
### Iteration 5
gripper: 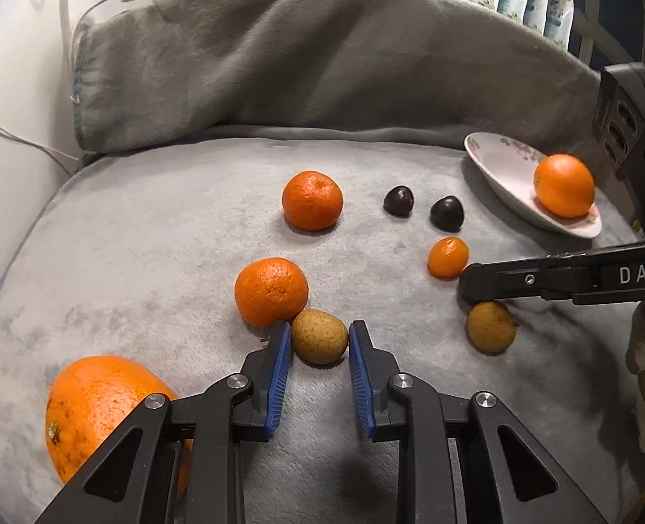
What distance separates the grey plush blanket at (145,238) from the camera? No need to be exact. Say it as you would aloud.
Seventeen centimetres.
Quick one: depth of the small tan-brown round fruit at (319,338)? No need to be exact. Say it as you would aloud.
Eleven centimetres.
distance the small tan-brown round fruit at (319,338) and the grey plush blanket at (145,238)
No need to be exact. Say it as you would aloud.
Fifteen centimetres.
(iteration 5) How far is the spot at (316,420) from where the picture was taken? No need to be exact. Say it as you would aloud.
Ten centimetres.
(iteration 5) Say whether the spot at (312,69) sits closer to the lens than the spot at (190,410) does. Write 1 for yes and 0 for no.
0

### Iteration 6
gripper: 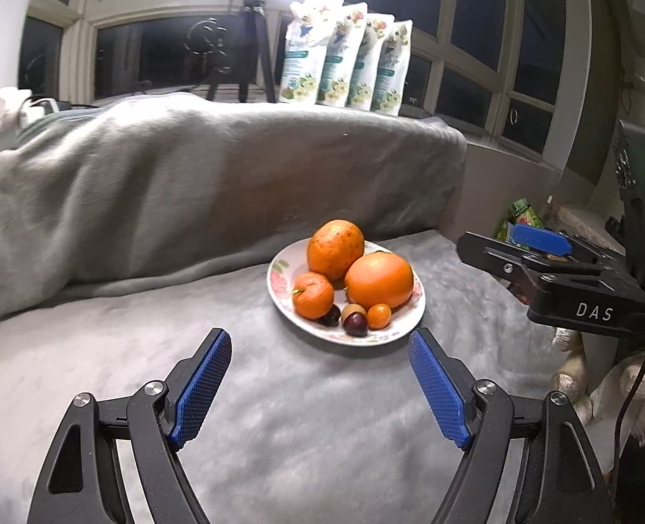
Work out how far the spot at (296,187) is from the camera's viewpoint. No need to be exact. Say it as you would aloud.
Thirty-two centimetres.
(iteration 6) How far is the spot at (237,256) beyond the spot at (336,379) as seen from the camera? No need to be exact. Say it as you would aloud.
Eleven centimetres.
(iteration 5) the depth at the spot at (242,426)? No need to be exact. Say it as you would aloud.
Six centimetres.
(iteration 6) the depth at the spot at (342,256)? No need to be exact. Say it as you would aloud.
Twenty-nine centimetres.
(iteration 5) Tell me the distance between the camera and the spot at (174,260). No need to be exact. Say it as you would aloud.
Sixteen centimetres.
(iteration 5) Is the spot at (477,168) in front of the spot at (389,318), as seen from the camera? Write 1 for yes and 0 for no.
0
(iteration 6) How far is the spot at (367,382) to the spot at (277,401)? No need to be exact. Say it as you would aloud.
Eight centimetres.
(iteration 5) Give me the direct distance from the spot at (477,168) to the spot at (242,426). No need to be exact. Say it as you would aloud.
Thirty-one centimetres.
